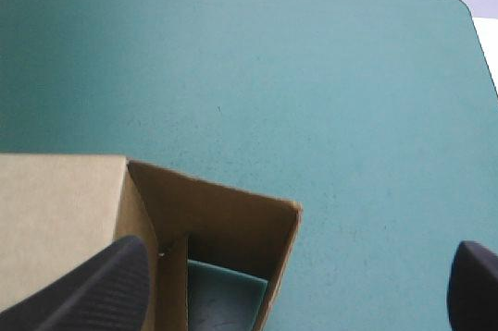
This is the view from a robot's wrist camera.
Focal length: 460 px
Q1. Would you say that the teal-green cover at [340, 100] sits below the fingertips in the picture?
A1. No

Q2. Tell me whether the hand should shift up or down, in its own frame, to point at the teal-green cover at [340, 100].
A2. Down

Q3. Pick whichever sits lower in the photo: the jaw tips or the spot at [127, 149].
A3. The jaw tips

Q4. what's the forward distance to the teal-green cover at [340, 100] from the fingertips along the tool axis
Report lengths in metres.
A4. About 0.430 metres

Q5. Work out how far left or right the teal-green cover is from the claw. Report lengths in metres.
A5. Right 0.052 metres

